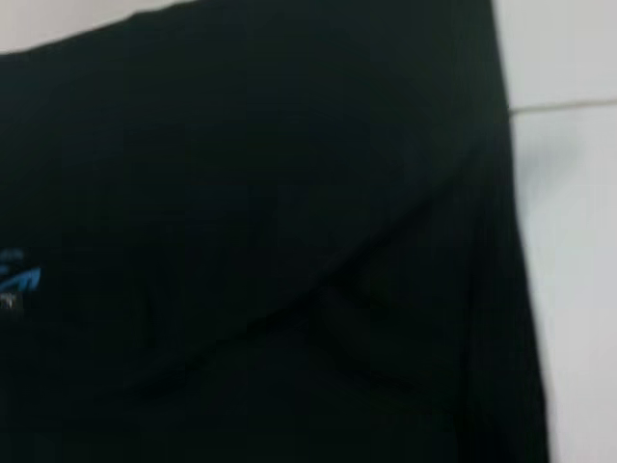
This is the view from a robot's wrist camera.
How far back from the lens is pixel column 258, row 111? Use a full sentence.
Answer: The camera is separated from pixel column 258, row 111 by 38.5 centimetres.
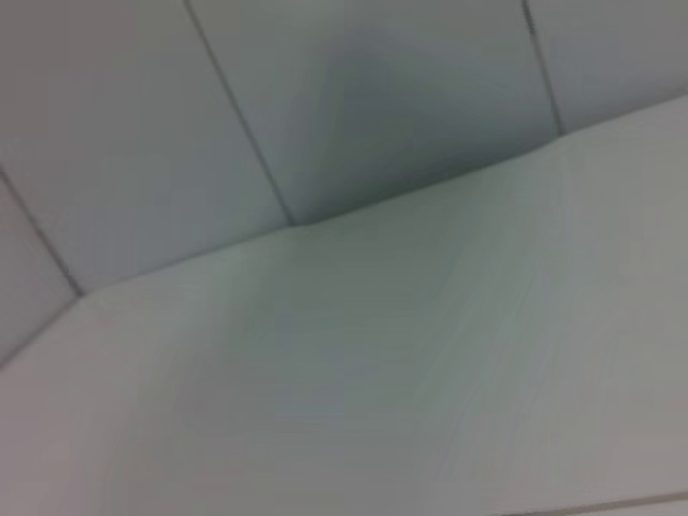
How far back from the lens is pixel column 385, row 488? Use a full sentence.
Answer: The camera is separated from pixel column 385, row 488 by 38.6 centimetres.
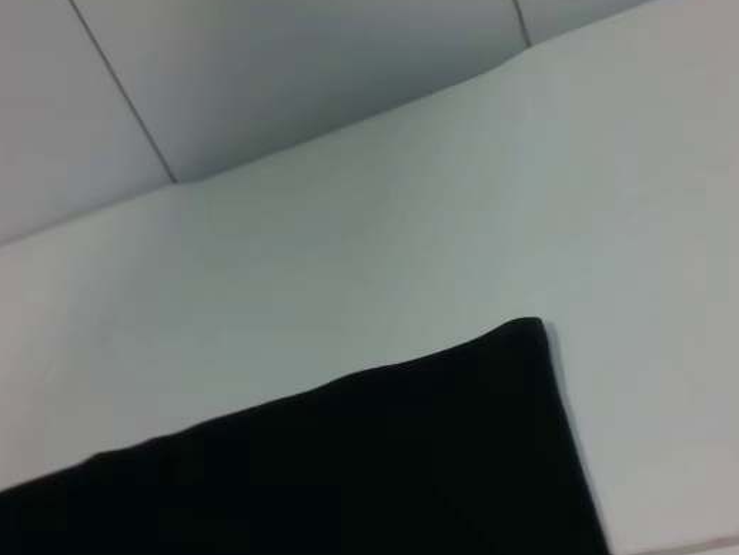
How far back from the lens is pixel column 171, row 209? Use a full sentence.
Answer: The camera is separated from pixel column 171, row 209 by 89.7 centimetres.
